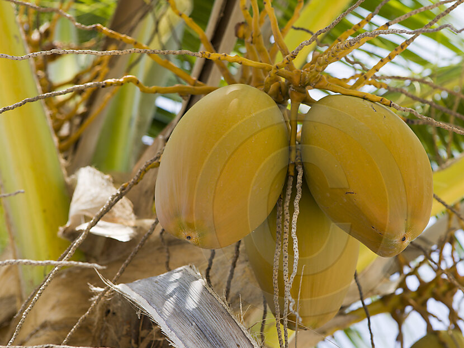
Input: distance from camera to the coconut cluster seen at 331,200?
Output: 113.1cm
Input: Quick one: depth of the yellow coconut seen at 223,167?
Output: 107.1cm
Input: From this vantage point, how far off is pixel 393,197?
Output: 109.6cm
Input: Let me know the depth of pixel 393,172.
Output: 109.5cm
